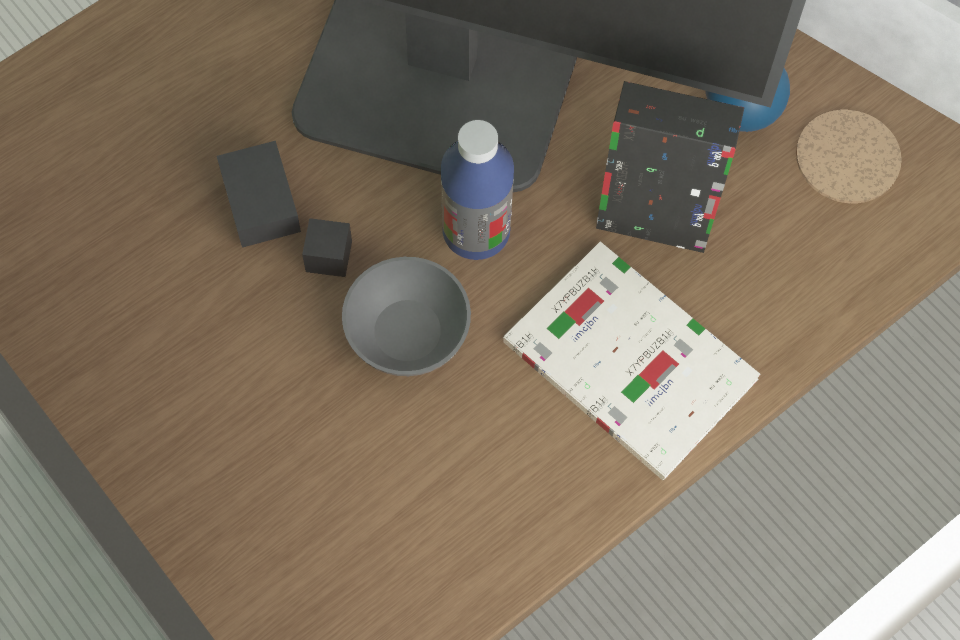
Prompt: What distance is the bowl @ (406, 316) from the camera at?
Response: 1.36 m

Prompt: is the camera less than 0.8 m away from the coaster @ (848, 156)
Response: No

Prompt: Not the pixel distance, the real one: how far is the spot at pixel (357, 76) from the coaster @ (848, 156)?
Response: 0.43 m

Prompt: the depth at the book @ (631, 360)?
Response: 1.34 m

